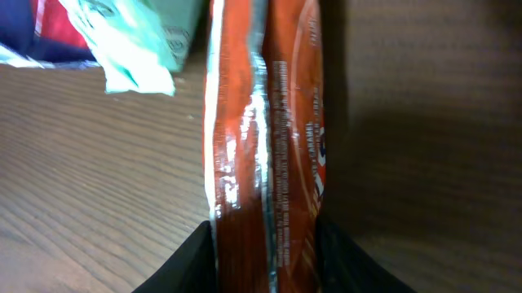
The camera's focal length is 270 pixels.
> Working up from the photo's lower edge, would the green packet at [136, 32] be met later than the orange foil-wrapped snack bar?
yes
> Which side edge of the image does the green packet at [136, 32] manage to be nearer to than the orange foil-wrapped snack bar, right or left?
left
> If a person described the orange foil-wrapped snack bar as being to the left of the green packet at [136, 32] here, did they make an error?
yes
